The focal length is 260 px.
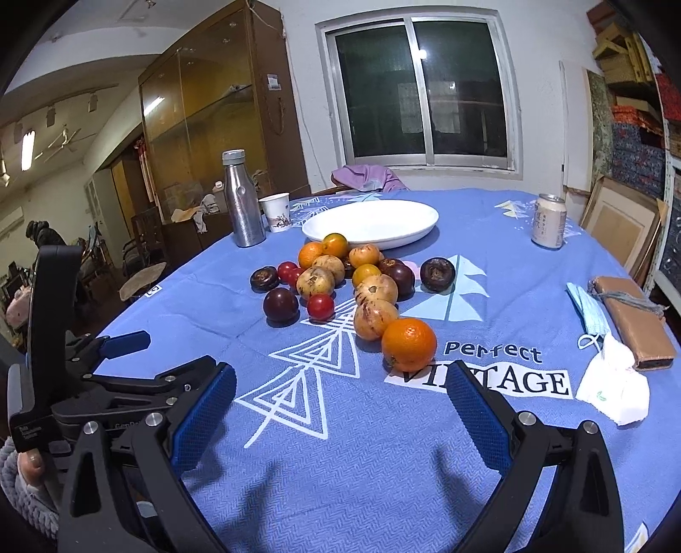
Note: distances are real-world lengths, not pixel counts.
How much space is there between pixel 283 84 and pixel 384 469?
1806 millimetres

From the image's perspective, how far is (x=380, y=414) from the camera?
176mm

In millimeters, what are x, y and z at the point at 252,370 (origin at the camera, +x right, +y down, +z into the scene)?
(-86, 77, 233)

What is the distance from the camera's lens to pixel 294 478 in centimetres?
13.9

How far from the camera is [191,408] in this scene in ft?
0.236

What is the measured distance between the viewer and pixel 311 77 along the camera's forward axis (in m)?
1.260

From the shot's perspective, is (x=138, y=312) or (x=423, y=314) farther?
(x=138, y=312)

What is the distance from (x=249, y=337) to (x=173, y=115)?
191.5 centimetres

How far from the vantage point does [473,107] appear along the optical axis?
1.169 meters

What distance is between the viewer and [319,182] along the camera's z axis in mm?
1676

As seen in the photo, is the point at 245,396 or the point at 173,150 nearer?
the point at 245,396

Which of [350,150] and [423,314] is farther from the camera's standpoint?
[350,150]

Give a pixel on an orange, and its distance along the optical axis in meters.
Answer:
(409, 343), 0.193 meters

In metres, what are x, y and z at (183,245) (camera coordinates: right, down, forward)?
(-1.135, -0.319, 1.611)

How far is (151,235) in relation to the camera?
160.2 centimetres

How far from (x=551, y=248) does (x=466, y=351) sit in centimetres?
32.2

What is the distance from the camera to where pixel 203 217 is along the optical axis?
1.421 m

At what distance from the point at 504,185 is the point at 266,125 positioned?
4.610 feet
